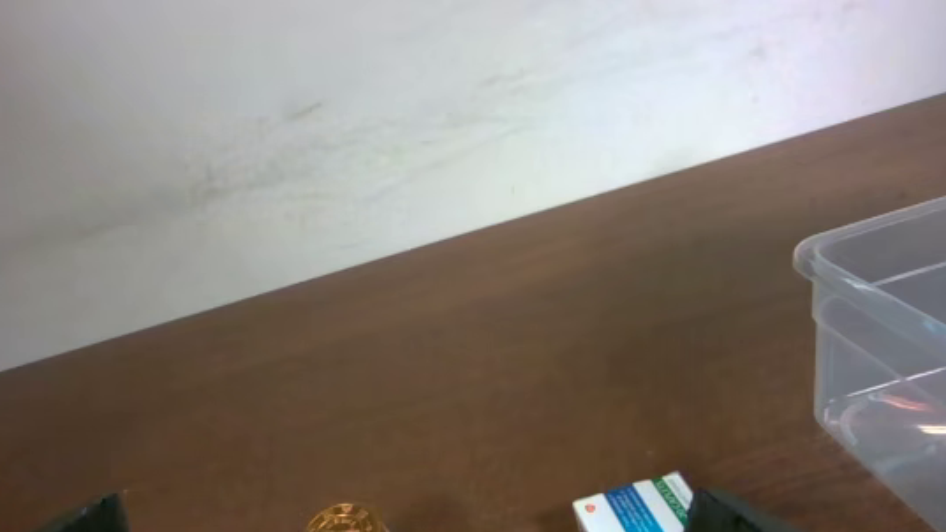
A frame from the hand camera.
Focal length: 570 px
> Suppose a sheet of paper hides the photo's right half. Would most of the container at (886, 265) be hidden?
yes
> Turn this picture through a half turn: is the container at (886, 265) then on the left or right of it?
left
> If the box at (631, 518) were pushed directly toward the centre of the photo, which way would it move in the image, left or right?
left
